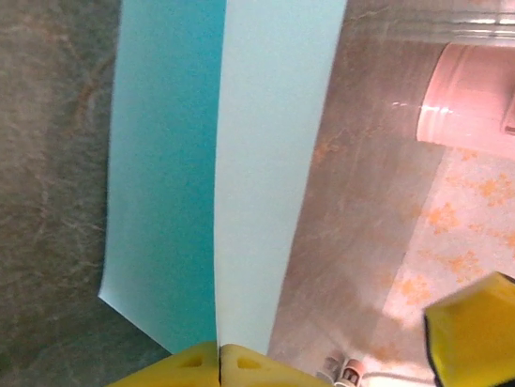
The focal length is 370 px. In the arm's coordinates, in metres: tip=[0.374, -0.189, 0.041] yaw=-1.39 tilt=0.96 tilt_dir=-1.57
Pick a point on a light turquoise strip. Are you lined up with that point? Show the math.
Light turquoise strip: at (159, 277)
Spot straight below the gripper: (166, 326)
Error right in the image ≈ 0.002 m
Error up in the image ≈ 0.017 m
Image right, in the arm's axes = (cos(yaw), sin(yaw)) = (cos(-1.39), sin(-1.39)) = (0.180, -0.984)
Image up, in the arm's axes = (-sin(yaw), cos(yaw)) = (0.984, 0.180)
Move = error right × image right + error up × image up = 0.002 × (0.180, -0.984) + 0.017 × (0.984, 0.180) = (0.017, 0.001) m
New position = tip + move = (0.374, -0.189) + (0.017, 0.001) = (0.391, -0.188) m
Distance to move = √(0.017² + 0.001²) = 0.017 m
Lined up (within 0.02 m)? 0.017 < 0.02, so yes
